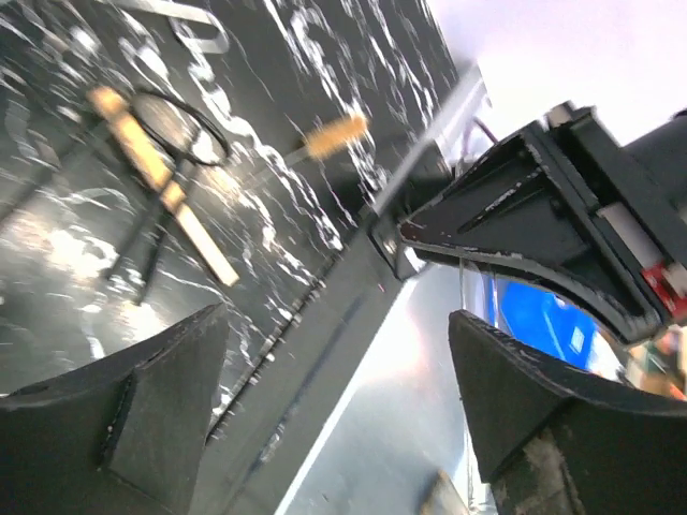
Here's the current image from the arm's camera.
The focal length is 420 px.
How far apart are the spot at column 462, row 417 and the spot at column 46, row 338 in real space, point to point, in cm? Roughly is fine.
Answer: 62 cm
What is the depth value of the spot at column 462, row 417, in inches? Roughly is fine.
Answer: 28 in
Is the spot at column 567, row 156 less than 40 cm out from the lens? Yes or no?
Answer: yes
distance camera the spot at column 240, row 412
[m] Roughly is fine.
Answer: 0.40 m
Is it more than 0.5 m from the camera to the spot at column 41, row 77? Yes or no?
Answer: no
